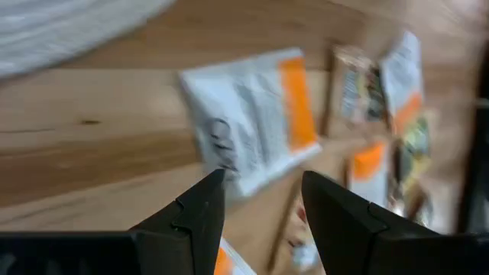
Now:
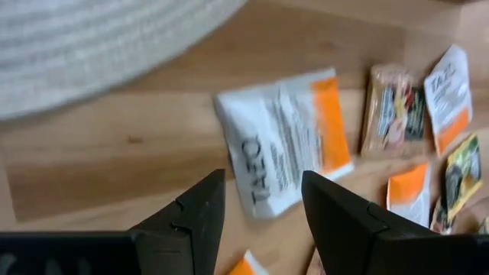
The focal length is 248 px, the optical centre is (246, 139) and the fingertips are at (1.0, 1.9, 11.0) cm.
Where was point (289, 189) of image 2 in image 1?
[259, 169]
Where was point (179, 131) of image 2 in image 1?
[138, 111]
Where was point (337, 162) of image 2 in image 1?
[304, 142]
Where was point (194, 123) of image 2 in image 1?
[155, 103]
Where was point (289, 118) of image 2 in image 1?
[257, 97]
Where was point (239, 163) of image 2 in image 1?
[207, 145]
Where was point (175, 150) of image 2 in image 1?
[136, 132]
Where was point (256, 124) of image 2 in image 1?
[223, 104]
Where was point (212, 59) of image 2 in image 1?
[173, 33]
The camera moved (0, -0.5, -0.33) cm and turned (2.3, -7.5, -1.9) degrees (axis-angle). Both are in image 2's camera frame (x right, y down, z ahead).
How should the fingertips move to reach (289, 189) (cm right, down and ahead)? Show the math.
Match in image 1: (259, 169)
Lens distortion: small
With the camera's turn undone = (259, 169) rotated by (-2.3, 7.5, 1.9) degrees = (291, 181)
Shift in y = 181 - 189 = -8 px, too small to triangulate
Estimated depth ≈ 13.9 cm
Right of the camera = (x - centre x) * depth / focal length = (289 - 246) * 13.9 / 248 = 2.4 cm
Down from the camera = (y - centre y) * depth / focal length = (189 - 139) * 13.9 / 248 = 2.8 cm
From the fingertips = (right, down, depth) - fingertips = (2.4, 2.8, 13.9) - (1.0, 1.9, 11.0) = (1.4, 0.9, 2.9) cm
Between the fingers? no
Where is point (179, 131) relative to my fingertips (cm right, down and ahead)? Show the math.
Match in image 1: (138, 111)
Lens distortion: small
With the camera's turn undone = (138, 111) rotated by (-2.3, 7.5, 1.9) degrees = (176, 119)
Shift in y = 119 - 131 = -12 px
Pixels from centre = 119 - 139 = -20 px
Depth = (focal length * move down - pixels from centre * move ahead) / shift = (248 * (-0.5) - (-20) * (-0.33)) / (-12) = (-124 - 6.6) / (-12) = -130.6 / (-12) = 10.9 cm
Right of the camera = (x - centre x) * depth / focal length = (179 - 246) * 10.9 / 248 = -2.9 cm
Down from the camera = (y - centre y) * depth / focal length = (131 - 139) * 10.9 / 248 = -0.4 cm
From the fingertips = (right, down, depth) - fingertips = (-2.9, -0.4, 10.9) - (1.0, 1.9, 11.0) = (-3.9, -2.3, -0.1) cm
Between the fingers? no
